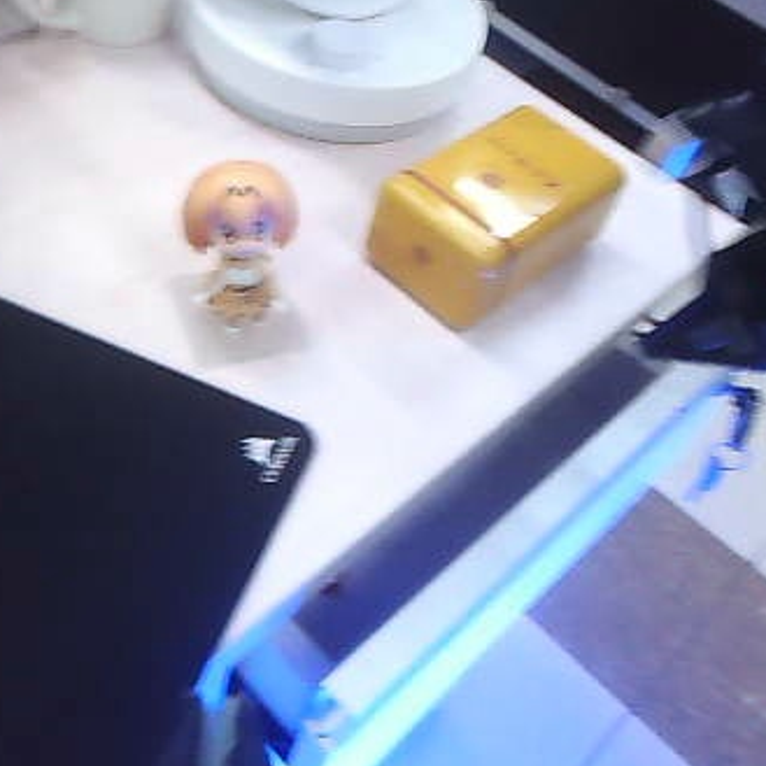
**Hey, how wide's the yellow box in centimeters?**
8.8 cm

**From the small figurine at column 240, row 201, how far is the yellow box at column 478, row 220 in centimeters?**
14.1 cm

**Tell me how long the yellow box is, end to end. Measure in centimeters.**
14.1 cm

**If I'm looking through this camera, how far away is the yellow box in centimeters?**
56.2 cm

